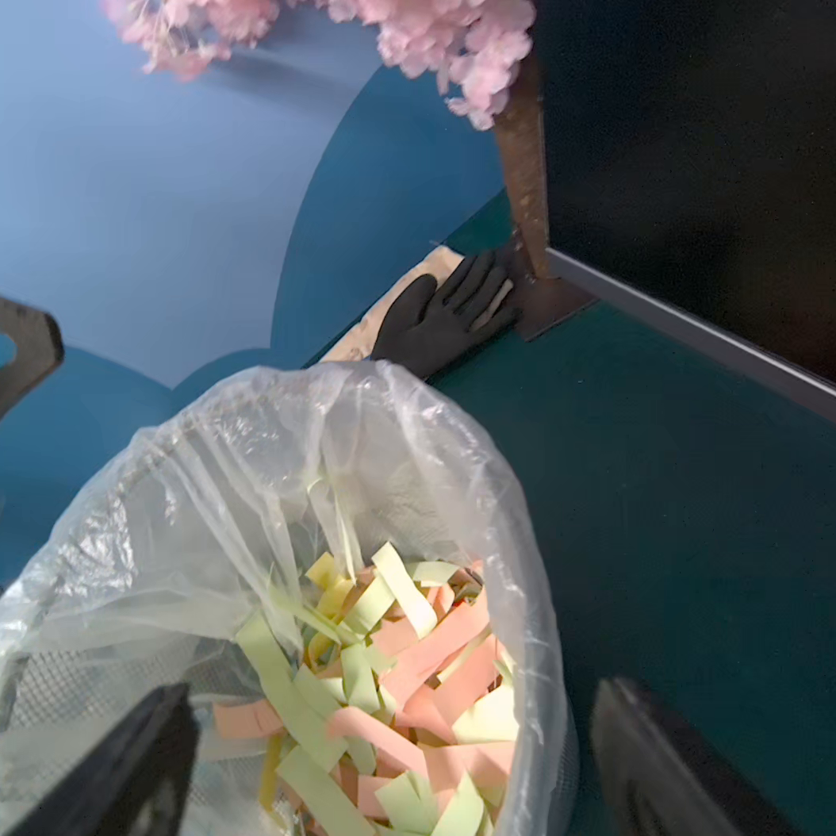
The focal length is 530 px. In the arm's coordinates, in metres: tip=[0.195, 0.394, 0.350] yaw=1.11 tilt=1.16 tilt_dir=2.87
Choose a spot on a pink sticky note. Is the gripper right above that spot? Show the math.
Pink sticky note: pixel (350, 719)
Where the gripper would land: (596, 823)
Gap right in the image ~ -0.123 m
Gap up in the image ~ 0.044 m
Image right, in the arm's axes = (cos(yaw), sin(yaw)) = (cos(1.11), sin(1.11)) = (0.445, 0.896)
Image up, in the arm's axes = (-sin(yaw), cos(yaw)) = (-0.896, 0.445)
Move = gap right * image right + gap up * image up = -0.123 * (0.445, 0.896) + 0.044 * (-0.896, 0.445) = (-0.094, -0.091) m
Target = tip + move = (0.195, 0.394) + (-0.094, -0.091) = (0.101, 0.303) m
Distance to move = sqrt((-0.094)**2 + (-0.091)**2) = 0.131 m
Lined up (within 0.02 m)? 0.131 >= 0.02, so no
